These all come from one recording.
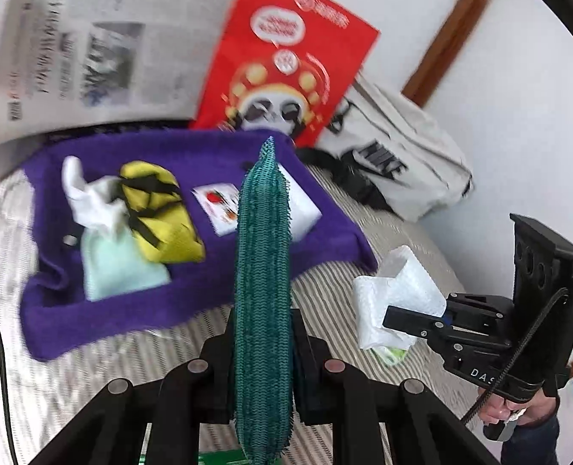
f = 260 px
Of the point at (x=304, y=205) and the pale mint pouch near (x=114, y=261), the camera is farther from the point at (x=304, y=205).
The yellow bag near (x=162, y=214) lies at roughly 204 millimeters from the camera.
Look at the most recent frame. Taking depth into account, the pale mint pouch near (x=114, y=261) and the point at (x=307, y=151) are 372 millimeters apart.
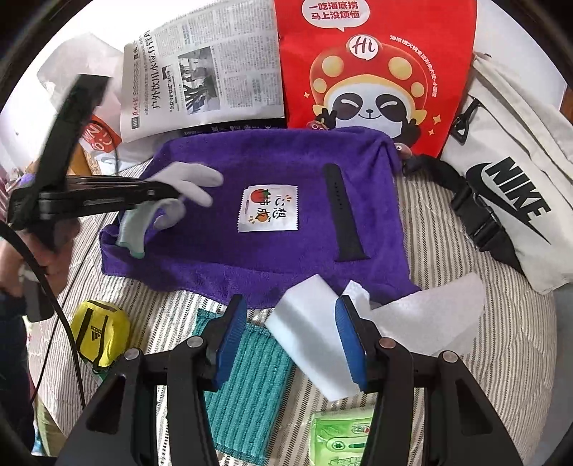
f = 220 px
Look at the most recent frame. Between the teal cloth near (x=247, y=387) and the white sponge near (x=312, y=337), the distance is 69 millimeters.
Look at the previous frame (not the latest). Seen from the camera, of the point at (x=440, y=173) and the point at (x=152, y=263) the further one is the point at (x=440, y=173).
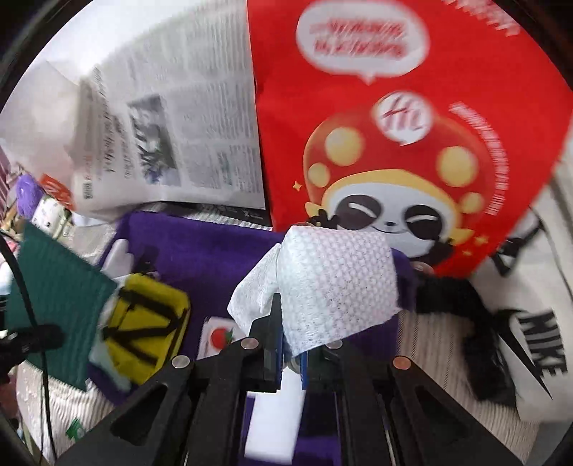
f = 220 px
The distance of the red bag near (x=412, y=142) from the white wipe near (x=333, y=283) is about 103 millimeters.
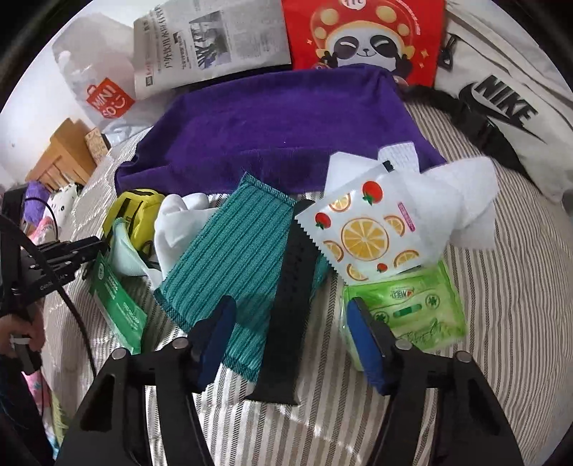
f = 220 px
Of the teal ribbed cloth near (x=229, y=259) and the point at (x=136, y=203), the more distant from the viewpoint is the point at (x=136, y=203).
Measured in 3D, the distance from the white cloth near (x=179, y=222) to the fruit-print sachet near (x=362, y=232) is 122 millimeters.
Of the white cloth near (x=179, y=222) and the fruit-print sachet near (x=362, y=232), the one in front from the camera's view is the fruit-print sachet.
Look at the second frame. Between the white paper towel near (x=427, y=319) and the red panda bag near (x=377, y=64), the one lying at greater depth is the red panda bag.
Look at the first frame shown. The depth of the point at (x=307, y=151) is 449 millimeters.
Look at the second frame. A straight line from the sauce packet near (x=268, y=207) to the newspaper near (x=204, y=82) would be 218 millimeters long.
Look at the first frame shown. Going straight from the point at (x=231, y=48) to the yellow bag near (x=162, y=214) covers 229 millimeters.
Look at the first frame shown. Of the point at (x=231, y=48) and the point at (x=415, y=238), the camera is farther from the point at (x=415, y=238).
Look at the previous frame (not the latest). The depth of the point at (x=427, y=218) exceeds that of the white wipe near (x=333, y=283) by 62 millimeters.
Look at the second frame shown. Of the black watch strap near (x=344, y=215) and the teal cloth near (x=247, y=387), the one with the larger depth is the black watch strap.
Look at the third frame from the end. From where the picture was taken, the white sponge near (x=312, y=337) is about 127 millimeters away.
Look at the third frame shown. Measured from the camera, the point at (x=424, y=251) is 176 millimeters away.
